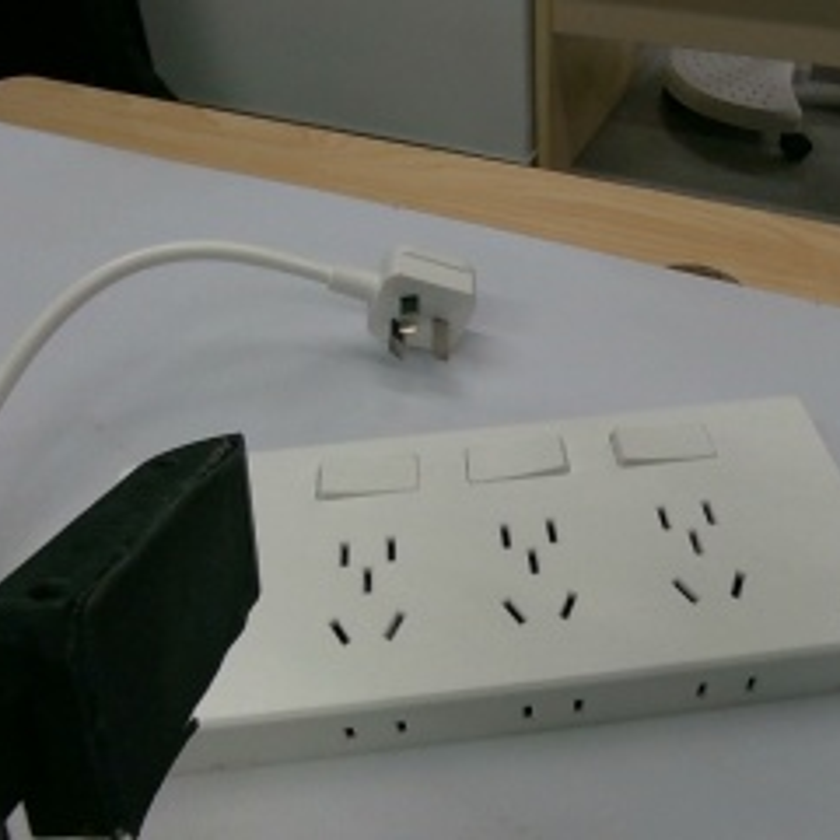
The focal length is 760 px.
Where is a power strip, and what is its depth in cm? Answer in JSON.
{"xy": [596, 568], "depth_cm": 20.0}
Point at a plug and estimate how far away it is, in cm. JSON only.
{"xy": [421, 295], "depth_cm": 27.8}
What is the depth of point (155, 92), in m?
1.392
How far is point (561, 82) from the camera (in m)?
1.495
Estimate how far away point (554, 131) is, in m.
1.524
